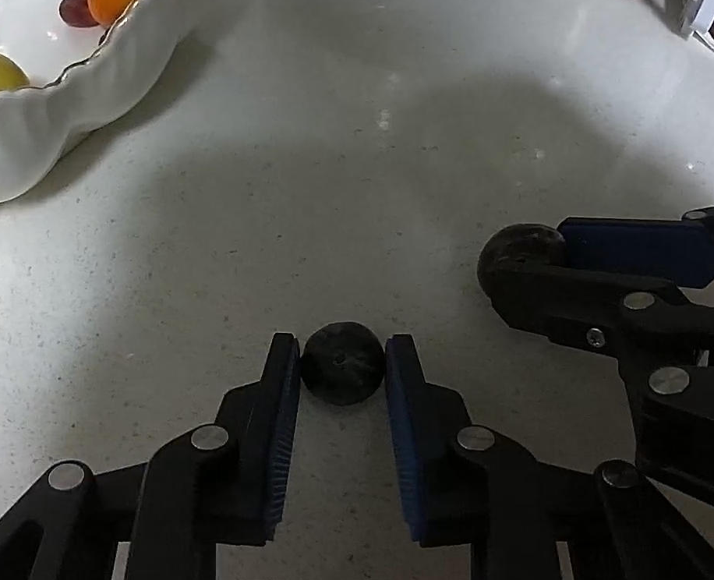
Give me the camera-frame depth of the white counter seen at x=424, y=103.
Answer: 19.3 centimetres
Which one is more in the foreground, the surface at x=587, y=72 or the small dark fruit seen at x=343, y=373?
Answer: The small dark fruit seen at x=343, y=373
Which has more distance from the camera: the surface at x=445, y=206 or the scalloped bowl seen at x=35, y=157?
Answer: The surface at x=445, y=206
